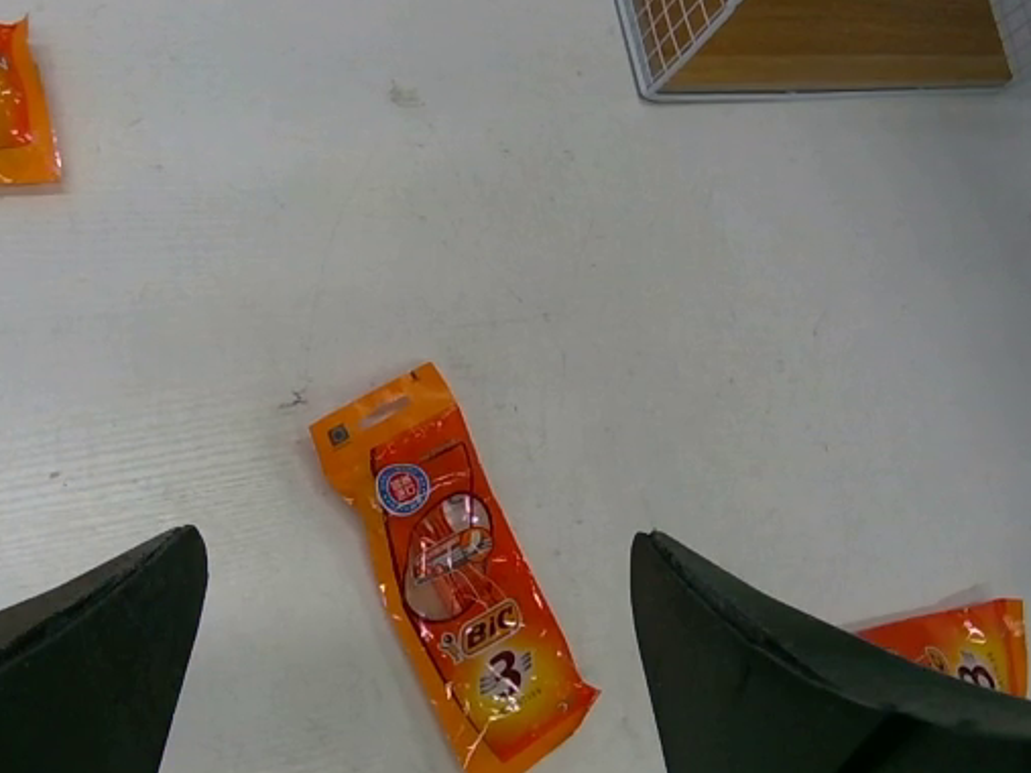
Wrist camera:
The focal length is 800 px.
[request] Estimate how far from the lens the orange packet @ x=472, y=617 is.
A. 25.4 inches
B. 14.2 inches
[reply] B. 14.2 inches
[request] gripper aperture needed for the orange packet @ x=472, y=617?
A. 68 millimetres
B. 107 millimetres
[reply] A. 68 millimetres
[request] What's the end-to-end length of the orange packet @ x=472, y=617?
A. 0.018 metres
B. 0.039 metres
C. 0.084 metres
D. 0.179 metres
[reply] D. 0.179 metres
